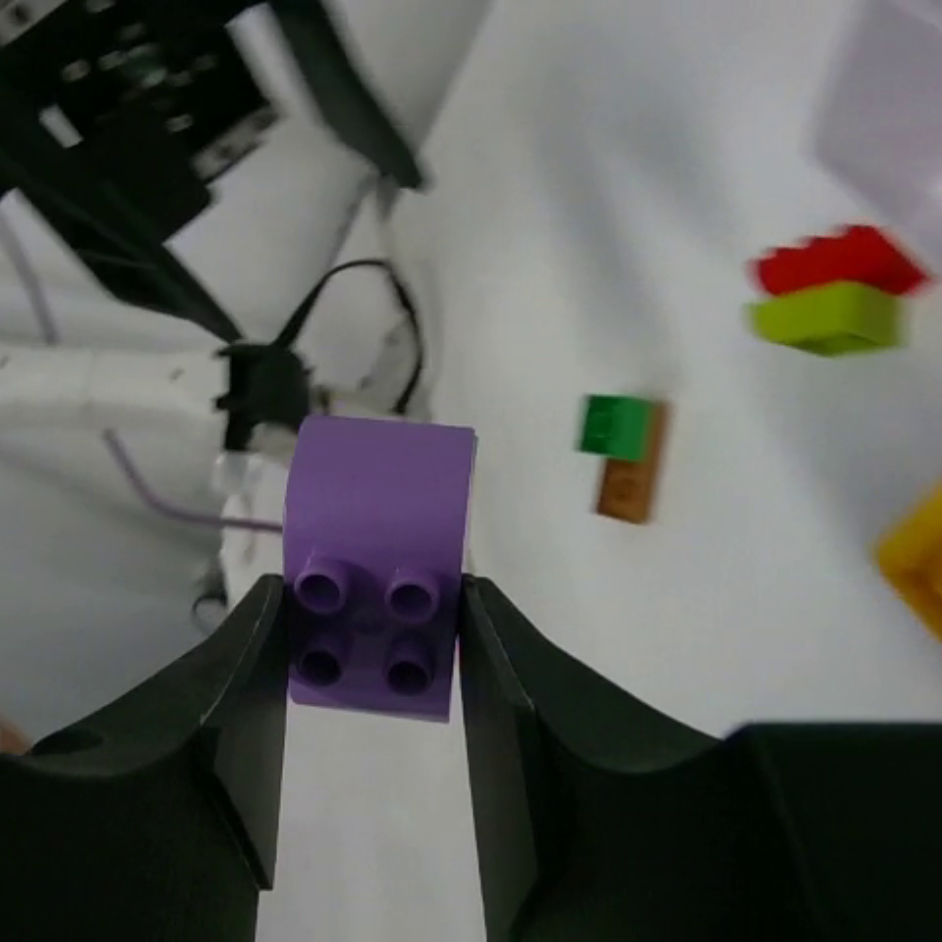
Input: Suppose someone insists the small green lego at pixel (837, 318) is not closer to the camera than the purple brick at pixel (379, 489). Are they wrong or right?
Output: Right
Input: Sweeping the small green lego at pixel (837, 318) farther from the purple brick at pixel (379, 489): fingers go on which side of the small green lego at pixel (837, 318), left or right, in the camera view?
Output: Left
Input: If the small green lego at pixel (837, 318) were moved slightly leftward in the frame, would it get farther from the purple brick at pixel (379, 489) in the image?
Output: No
Input: Suppose someone insists the purple brick at pixel (379, 489) is not closer to the camera than the small green lego at pixel (837, 318). Are they right or wrong?
Output: Wrong
